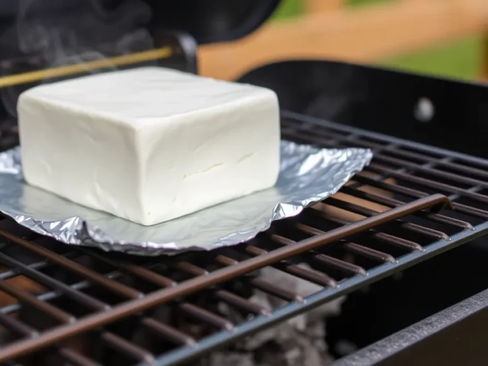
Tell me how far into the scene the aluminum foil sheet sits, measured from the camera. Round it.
Maybe 21in.
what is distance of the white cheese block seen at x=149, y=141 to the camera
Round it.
Close to 22in.
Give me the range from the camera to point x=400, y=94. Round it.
That's 27in.
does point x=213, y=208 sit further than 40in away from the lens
No.
